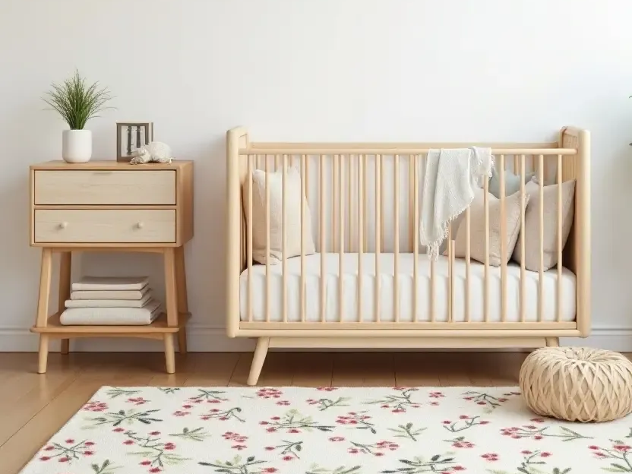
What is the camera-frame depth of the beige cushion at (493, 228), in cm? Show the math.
Edges: (482, 189), (482, 262)
Real span parallel to the image plane ≈ 25.1 cm
Span in pixels = 262 - 189 = 73 px
Focal length ≈ 920 px
Distance = focal length * real span / span in pixels = 920 * 25.1 / 73 = 316.3 cm
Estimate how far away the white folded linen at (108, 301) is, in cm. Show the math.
Edges: (65, 302), (151, 298)
Real span parallel to the image plane ≈ 30.4 cm
Span in pixels = sqrt((151 - 65)^2 + (302 - 298)^2) = 86 px
Distance = focal length * real span / span in pixels = 920 * 30.4 / 86 = 325.2 cm
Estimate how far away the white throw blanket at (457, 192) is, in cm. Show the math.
Edges: (446, 148), (435, 258)
Real span parallel to the image plane ≈ 35.7 cm
Span in pixels = sqrt((446 - 435)^2 + (258 - 148)^2) = 111 px
Distance = focal length * real span / span in pixels = 920 * 35.7 / 111 = 295.9 cm
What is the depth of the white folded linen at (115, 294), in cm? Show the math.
Edges: (69, 297), (149, 292)
Real span parallel to the image plane ≈ 28.1 cm
Span in pixels = sqrt((149 - 69)^2 + (297 - 292)^2) = 80 px
Distance = focal length * real span / span in pixels = 920 * 28.1 / 80 = 323.1 cm
